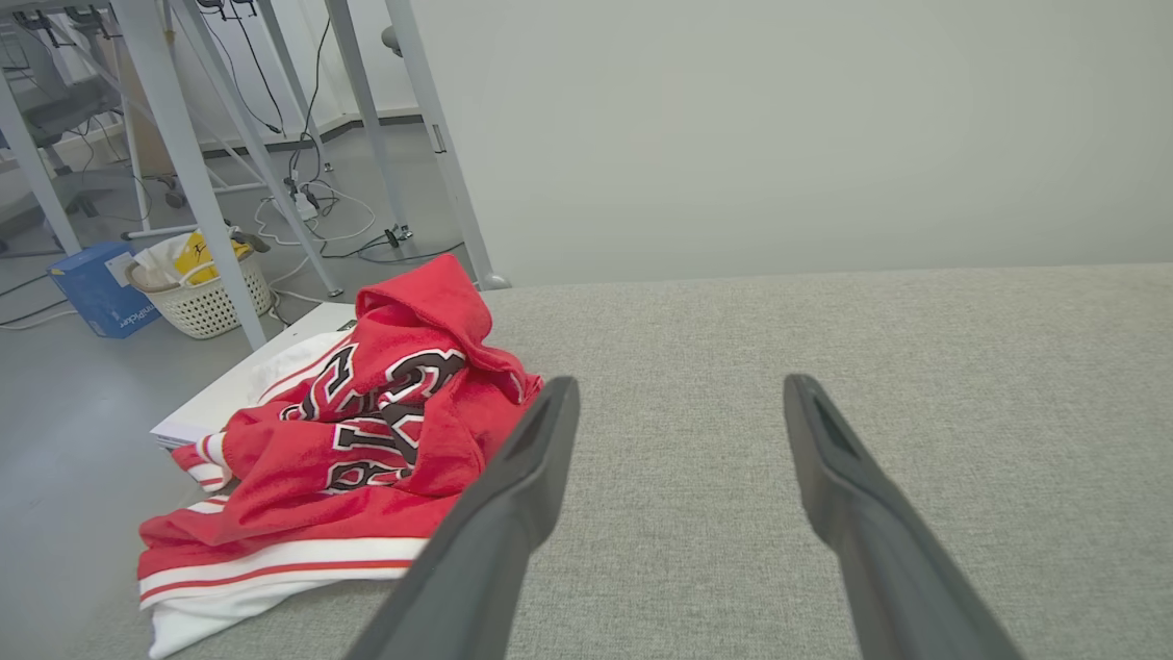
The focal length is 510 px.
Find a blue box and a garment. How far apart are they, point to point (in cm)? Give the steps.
Blue box: at (113, 305), depth ≈ 117.1 cm
Garment: at (335, 470), depth ≈ 25.8 cm
Offset across the image ≈ 117.7 cm
Depth offset = 117.1 - 25.8 = 91.3 cm
Total distance = √(offset across the image² + depth offset²) = √(117.7² + 91.3²) = 149.0 cm
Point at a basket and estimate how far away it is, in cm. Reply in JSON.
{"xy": [197, 308], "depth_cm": 114.3}
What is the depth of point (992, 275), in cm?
43.2
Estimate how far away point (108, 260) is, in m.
1.144
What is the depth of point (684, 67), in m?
0.555
